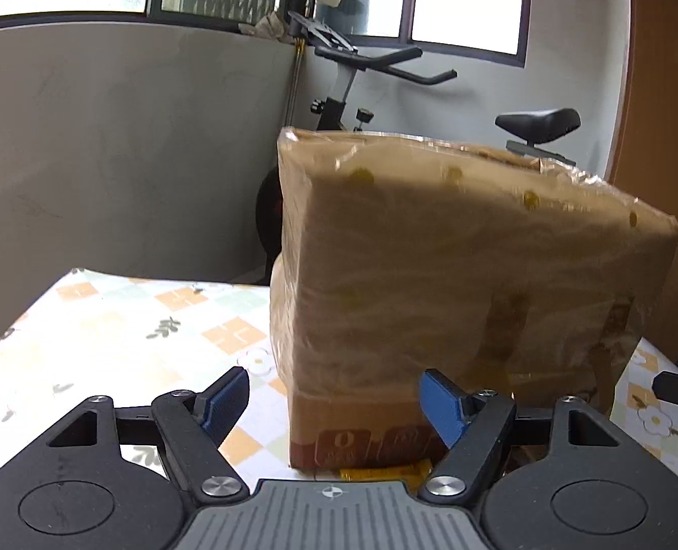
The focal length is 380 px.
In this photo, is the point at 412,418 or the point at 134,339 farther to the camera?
the point at 134,339

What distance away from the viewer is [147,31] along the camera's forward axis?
0.88m

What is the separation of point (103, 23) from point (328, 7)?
1.10 meters

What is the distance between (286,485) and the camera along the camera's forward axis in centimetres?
6.1

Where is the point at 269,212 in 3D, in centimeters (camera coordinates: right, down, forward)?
(-26.8, -24.4, 146.1)

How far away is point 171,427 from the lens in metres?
0.08

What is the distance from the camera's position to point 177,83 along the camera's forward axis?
1.06 m

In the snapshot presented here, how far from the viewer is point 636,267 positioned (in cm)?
20.9

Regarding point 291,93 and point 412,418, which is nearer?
point 412,418

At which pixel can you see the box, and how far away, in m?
(473,266), 0.189 m

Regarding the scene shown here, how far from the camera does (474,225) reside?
178 mm

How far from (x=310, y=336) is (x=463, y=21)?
61.81 inches

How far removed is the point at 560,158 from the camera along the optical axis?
0.89 meters

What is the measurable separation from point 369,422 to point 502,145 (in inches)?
48.40

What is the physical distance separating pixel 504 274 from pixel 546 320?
0.06 m

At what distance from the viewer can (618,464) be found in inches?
2.17

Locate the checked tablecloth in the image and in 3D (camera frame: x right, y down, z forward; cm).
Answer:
(102,327), at (-28.2, 6.1, 39.2)

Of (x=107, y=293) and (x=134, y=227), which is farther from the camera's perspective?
(x=134, y=227)

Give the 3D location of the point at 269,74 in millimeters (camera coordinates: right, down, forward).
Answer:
(-280, -816, 1392)
